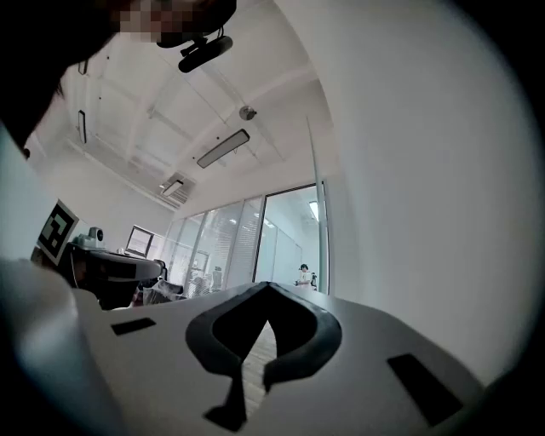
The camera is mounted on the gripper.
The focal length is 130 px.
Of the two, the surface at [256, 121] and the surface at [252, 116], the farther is the surface at [256, 121].
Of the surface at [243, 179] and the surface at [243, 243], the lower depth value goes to the surface at [243, 243].
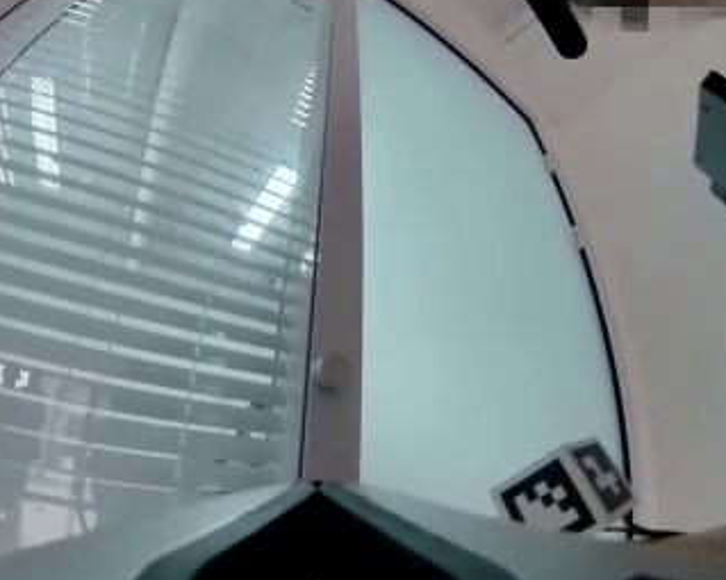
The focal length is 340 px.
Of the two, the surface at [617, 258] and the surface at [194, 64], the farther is the surface at [617, 258].
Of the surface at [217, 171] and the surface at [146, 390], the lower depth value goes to the surface at [146, 390].
